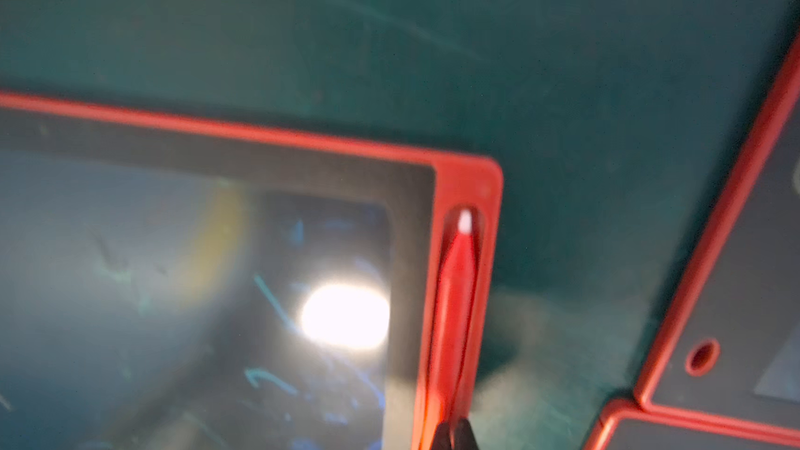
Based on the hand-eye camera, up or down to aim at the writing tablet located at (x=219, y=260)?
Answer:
Head up to aim at the writing tablet located at (x=219, y=260).
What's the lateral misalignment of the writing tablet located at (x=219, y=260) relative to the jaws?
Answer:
For the writing tablet located at (x=219, y=260): 6.5 cm to the left.
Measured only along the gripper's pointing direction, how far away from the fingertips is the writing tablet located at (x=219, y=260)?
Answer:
Approx. 1.2 cm.
